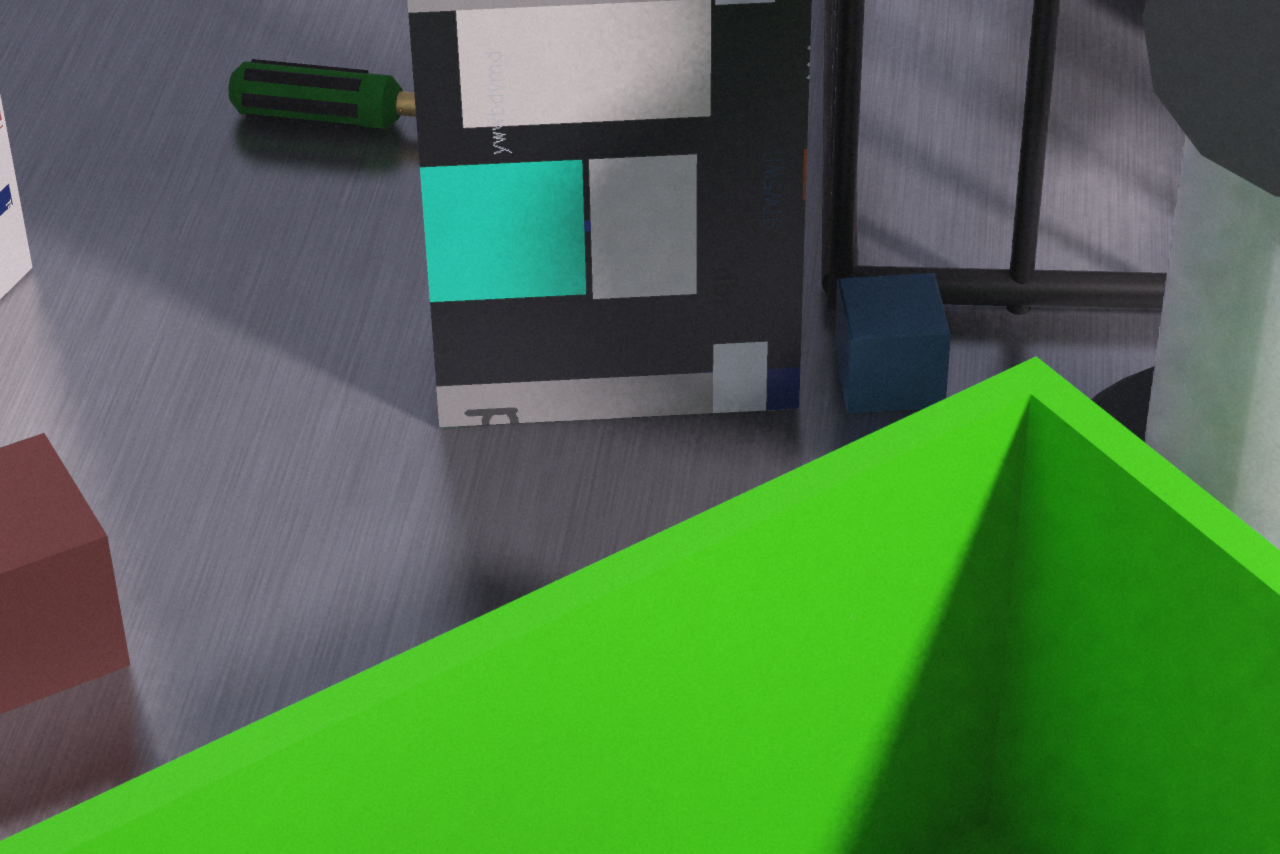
Nearer to camera: the block located at (891,342), or the spot at pixel (720,841)?
(A) the spot at pixel (720,841) (B) the block located at (891,342)
Answer:
A
Nearer to camera: the spot at pixel (1155,634), or the spot at pixel (776,331)?
(A) the spot at pixel (776,331) (B) the spot at pixel (1155,634)
Answer:
B
Nearer to camera: the spot at pixel (1060,411), or the spot at pixel (1005,199)?
(A) the spot at pixel (1060,411) (B) the spot at pixel (1005,199)
Answer:
A
Nearer to camera: the spot at pixel (1194,415), or the spot at pixel (987,162)?
(A) the spot at pixel (1194,415) (B) the spot at pixel (987,162)
Answer:
A
The spot at pixel (1005,199) and the block located at (891,342): distance?
(A) 10.0 cm (B) 6.7 cm
Answer:
A
